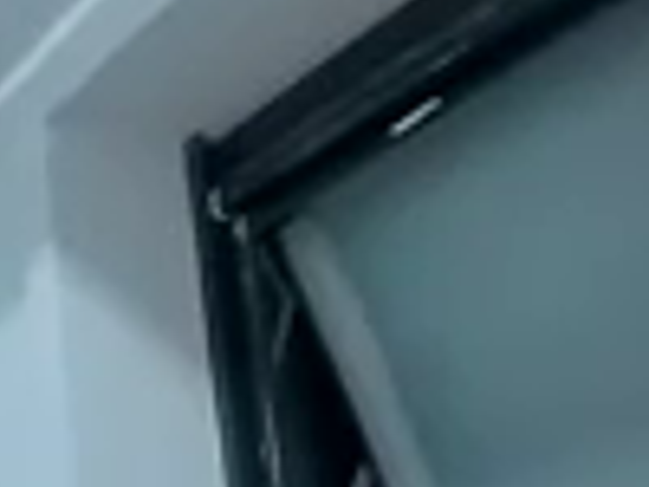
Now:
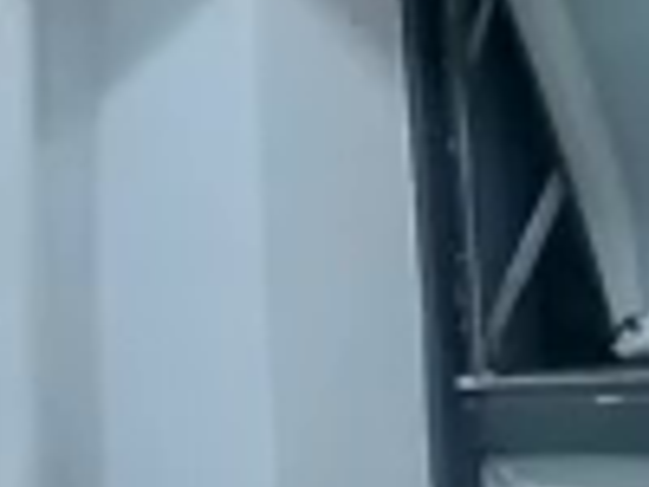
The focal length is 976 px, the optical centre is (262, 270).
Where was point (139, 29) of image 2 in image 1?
out of view
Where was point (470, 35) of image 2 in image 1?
[273, 340]
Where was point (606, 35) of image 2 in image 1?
[402, 333]
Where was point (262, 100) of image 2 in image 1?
[72, 421]
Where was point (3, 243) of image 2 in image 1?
out of view
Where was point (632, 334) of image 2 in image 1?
out of view
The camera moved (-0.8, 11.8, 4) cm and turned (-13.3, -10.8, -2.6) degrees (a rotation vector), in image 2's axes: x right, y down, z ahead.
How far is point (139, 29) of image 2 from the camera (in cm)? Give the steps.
In image 1: out of view, so can't triangulate
Depth ~ 173.8 cm
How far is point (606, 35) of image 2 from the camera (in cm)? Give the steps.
In image 1: (402, 333)
Lens distortion: too large to triangulate
Depth ~ 137.5 cm
